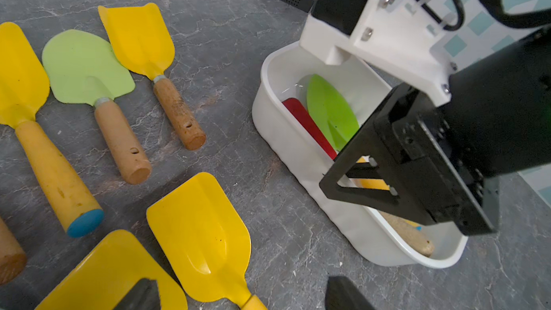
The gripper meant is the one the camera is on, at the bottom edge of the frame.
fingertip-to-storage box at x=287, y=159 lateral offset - 5.3 centimetres right.
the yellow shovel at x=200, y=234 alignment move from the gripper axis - 3.2 centimetres left, 7.6 centimetres down.
